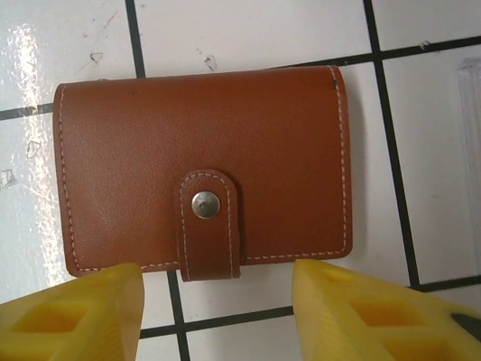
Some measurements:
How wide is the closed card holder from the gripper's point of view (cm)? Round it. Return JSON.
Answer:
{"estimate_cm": 7}
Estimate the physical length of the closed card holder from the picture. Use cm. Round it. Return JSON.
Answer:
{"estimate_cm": 11}
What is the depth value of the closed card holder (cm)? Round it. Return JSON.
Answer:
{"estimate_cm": 13}
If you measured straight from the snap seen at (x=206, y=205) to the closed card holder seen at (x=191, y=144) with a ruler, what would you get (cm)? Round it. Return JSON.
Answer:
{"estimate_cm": 2}
